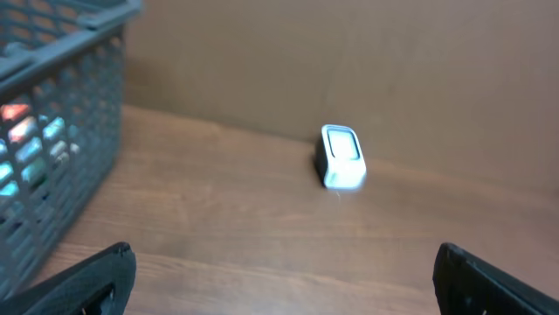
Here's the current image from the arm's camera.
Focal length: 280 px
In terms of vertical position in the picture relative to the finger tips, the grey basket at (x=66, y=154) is further up.
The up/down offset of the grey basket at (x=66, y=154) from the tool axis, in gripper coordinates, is 6 cm down.
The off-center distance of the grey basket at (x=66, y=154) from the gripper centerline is 24 cm left.
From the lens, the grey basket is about 32 cm away.
